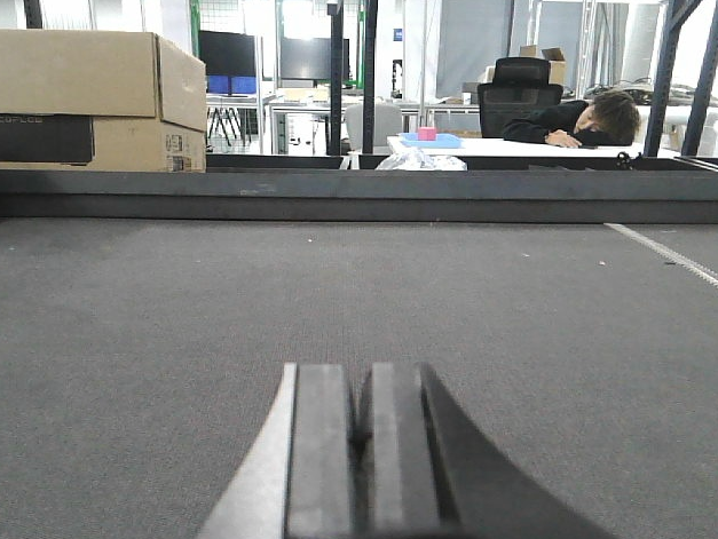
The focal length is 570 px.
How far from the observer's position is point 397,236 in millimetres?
831

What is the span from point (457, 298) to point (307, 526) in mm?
548

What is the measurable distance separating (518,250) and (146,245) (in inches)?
19.98

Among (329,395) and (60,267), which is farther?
(60,267)

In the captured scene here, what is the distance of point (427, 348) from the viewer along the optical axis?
1.645 ft

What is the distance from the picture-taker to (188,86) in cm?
97.7

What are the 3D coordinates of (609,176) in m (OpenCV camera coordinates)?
(0.387, -0.144, 0.882)

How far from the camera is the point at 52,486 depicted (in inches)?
13.06

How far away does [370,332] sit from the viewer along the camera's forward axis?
0.53m

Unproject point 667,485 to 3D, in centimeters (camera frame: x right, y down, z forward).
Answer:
(18.1, 12.8, 34.3)

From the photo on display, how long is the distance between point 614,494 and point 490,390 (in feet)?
0.40

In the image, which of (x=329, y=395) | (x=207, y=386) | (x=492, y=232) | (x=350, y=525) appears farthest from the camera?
(x=492, y=232)

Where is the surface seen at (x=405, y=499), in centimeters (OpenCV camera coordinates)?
(0.6, 3.1, 7.9)

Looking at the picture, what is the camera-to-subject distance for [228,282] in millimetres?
648

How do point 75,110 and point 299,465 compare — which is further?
point 75,110

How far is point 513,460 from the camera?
38.8 cm

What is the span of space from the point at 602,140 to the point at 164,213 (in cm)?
185.0

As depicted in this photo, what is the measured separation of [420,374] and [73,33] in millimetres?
948

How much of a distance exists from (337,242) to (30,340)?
40.4 cm

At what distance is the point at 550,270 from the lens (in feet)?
2.30

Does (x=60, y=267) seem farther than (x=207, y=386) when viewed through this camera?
Yes

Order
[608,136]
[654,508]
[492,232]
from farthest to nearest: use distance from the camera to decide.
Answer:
[608,136], [492,232], [654,508]

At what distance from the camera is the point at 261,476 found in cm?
8.5
